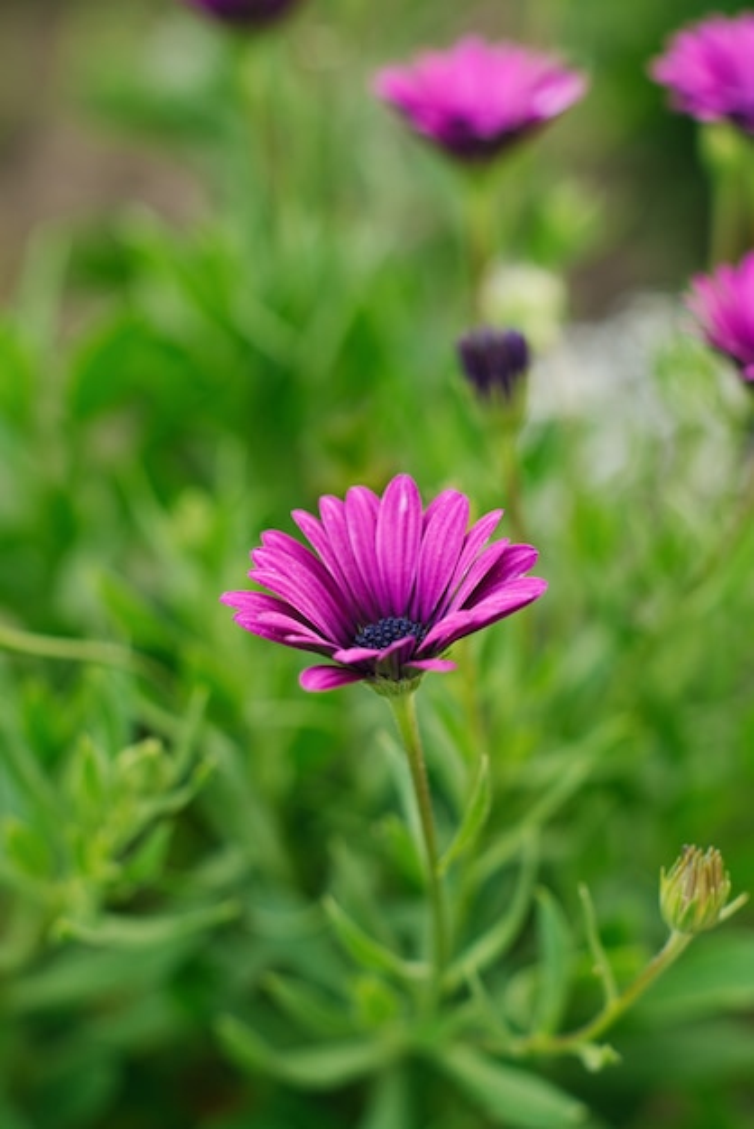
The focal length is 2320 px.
Please report the distance between the lens and the flower bud at pixel 695,891. (in mm) Number only.
373
Determine the physical width of the lilac petal at pixel 397,543. (in mm) Number only.
7
Looking at this photo, is the narrow green leaf at pixel 147,927 or the green flower stem at pixel 428,828 farther from where the picture was taken?
narrow green leaf
Edge to edge, how wide is the flower bud at pixel 695,891 (mm)? Number only.
11
What's the spatial distance between the flower bud at pixel 695,891 and the narrow green leaf at pixel 147,927 (mm)? Number only.
121
